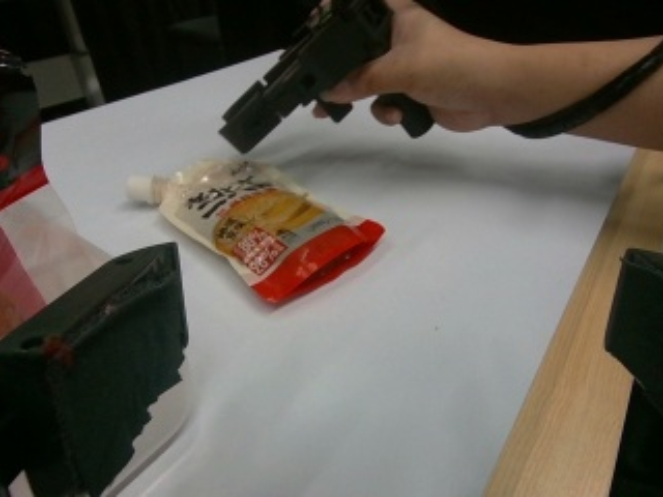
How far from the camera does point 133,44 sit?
2.132 meters

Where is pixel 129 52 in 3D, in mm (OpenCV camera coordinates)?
(-943, -918, 2135)

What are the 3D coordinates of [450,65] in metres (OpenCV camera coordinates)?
(0.077, -0.119, 0.287)

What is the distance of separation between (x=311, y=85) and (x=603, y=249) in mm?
228

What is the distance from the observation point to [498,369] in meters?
0.205

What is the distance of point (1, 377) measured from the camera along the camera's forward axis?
58mm

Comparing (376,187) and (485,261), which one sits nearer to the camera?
(485,261)

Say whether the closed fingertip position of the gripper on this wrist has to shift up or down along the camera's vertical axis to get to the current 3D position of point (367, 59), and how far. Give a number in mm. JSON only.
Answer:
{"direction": "up", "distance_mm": 129}

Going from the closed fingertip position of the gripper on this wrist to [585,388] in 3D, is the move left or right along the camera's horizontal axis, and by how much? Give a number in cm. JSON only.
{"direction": "right", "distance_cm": 10.5}

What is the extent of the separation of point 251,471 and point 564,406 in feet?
0.455

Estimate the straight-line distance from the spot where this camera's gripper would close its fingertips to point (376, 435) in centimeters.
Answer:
9.7

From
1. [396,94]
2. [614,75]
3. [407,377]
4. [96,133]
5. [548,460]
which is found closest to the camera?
[548,460]

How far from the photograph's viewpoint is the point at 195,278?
0.260m

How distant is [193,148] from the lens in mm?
406

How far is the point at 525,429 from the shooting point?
18.5 cm

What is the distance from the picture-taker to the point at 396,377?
203 mm

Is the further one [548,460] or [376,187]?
[376,187]

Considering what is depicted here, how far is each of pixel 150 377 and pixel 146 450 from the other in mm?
109

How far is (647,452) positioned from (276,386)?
0.160m

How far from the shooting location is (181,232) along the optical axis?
0.970ft

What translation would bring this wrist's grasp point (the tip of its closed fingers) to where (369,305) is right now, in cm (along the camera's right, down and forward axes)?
(0.5, 2.4, 12.9)

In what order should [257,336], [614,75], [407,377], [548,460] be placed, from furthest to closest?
[614,75] > [257,336] > [407,377] > [548,460]

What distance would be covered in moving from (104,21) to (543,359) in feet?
7.723

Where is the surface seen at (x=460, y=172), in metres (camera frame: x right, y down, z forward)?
(0.106, -0.062, 0.362)

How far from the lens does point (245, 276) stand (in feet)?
0.813

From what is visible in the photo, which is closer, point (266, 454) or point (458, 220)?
point (266, 454)
